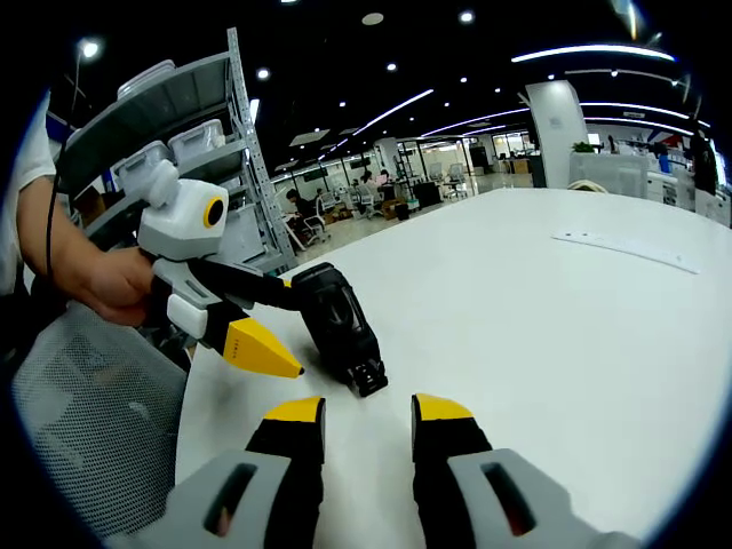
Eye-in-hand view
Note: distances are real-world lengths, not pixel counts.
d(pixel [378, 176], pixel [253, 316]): 515.6 cm
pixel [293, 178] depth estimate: 504.0 cm
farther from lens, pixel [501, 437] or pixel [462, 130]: pixel [462, 130]
